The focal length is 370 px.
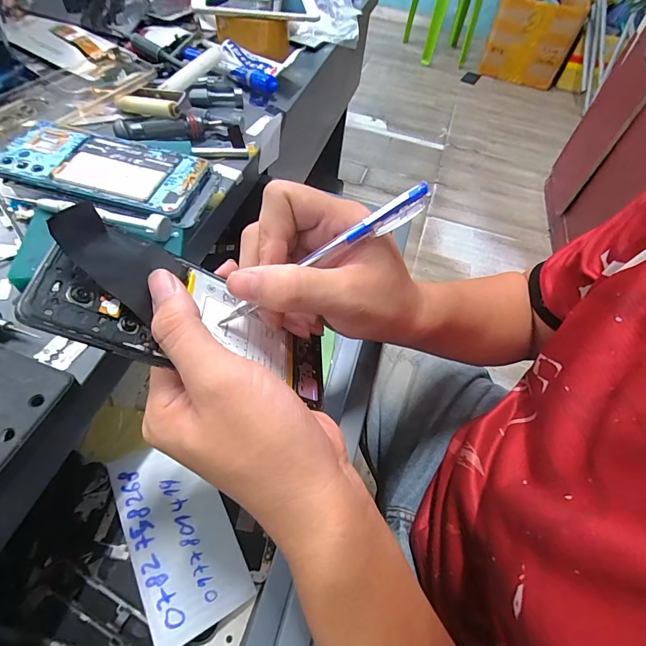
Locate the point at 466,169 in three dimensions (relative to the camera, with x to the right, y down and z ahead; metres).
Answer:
(0.654, -0.701, 1.696)

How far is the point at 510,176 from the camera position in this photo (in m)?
1.686

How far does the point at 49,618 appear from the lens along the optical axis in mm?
263

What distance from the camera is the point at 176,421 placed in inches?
7.01

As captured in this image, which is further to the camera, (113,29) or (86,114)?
(113,29)

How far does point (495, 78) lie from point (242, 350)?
2677 millimetres

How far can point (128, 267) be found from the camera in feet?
0.614

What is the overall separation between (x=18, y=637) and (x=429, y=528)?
33.3 cm

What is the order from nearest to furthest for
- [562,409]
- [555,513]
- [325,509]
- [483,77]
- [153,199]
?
[325,509]
[555,513]
[562,409]
[153,199]
[483,77]

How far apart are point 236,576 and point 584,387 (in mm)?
299

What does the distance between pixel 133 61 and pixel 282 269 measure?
0.407 metres

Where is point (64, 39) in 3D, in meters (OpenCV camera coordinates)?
(-0.299, -0.328, 0.439)

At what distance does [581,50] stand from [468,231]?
4.959 ft

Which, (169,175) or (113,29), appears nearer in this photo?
(169,175)

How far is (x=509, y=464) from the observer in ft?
0.956

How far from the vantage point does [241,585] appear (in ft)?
0.976

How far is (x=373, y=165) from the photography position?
66.10 inches

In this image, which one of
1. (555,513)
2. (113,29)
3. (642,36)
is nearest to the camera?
(555,513)

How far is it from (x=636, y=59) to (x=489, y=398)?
4.595 ft

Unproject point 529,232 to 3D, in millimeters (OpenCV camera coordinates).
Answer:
(804, -350, 1439)

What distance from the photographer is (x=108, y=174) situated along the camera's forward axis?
11.78 inches

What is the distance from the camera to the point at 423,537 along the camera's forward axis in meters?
0.369

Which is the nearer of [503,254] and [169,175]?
[169,175]
